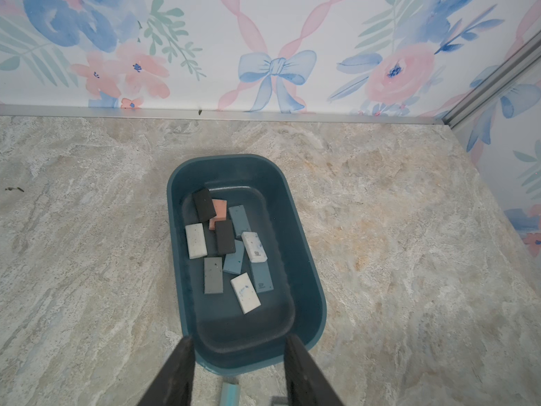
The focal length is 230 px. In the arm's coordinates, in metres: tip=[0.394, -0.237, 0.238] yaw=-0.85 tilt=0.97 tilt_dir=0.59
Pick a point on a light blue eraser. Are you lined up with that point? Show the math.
Light blue eraser: at (235, 258)
Where the gripper would land if lowered straight down: (208, 345)
Error right in the picture ≈ 0.031 m
Error up in the picture ≈ 0.101 m
Picture right, in the arm's axes = (cos(yaw), sin(yaw)) = (cos(-0.85), sin(-0.85)) = (0.660, -0.751)
Picture up, in the arm's axes = (-sin(yaw), cos(yaw)) = (0.751, 0.660)
Move = error right × picture right + error up × picture up = 0.031 × (0.660, -0.751) + 0.101 × (0.751, 0.660) = (0.096, 0.043) m
New position = tip + move = (0.394, -0.237) + (0.096, 0.043) = (0.490, -0.194) m
Distance to move = √(0.096² + 0.043²) = 0.105 m
Lined up (within 0.02 m)? 0.105 ≥ 0.02, so no
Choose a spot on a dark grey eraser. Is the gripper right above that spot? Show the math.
Dark grey eraser: at (203, 195)
Where the gripper would land if lowered straight down: (208, 345)
Error right in the picture ≈ -0.021 m
Error up in the picture ≈ 0.186 m
Picture right, in the arm's axes = (cos(yaw), sin(yaw)) = (cos(-0.85), sin(-0.85)) = (0.660, -0.751)
Picture up, in the arm's axes = (-sin(yaw), cos(yaw)) = (0.751, 0.660)
Move = error right × picture right + error up × picture up = -0.021 × (0.660, -0.751) + 0.186 × (0.751, 0.660) = (0.126, 0.139) m
New position = tip + move = (0.394, -0.237) + (0.126, 0.139) = (0.520, -0.098) m
Distance to move = √(0.126² + 0.139²) = 0.188 m
Lined up (within 0.02 m)? 0.188 ≥ 0.02, so no
